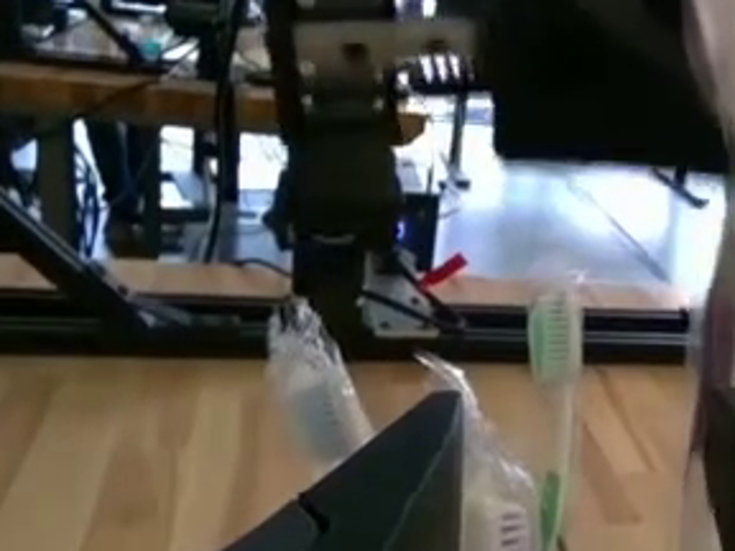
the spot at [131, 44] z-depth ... 1.7 m
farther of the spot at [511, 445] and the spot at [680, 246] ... The spot at [680, 246]
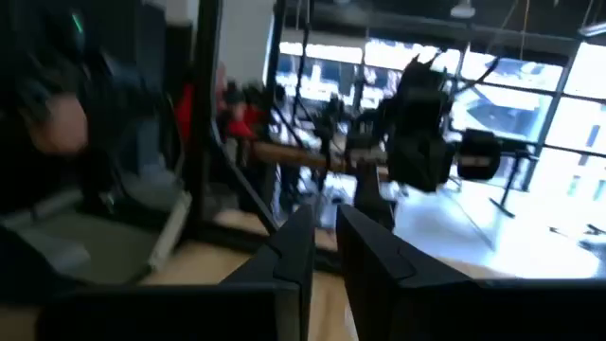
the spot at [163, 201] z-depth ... 0.7 m
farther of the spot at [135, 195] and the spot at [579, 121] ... The spot at [579, 121]
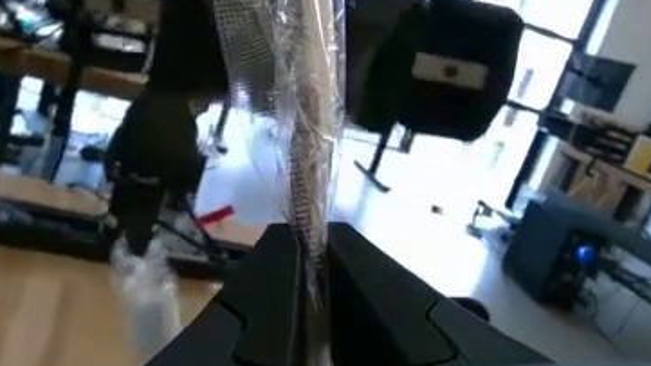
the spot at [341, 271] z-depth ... 0.1 m
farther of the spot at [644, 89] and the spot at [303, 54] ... The spot at [644, 89]
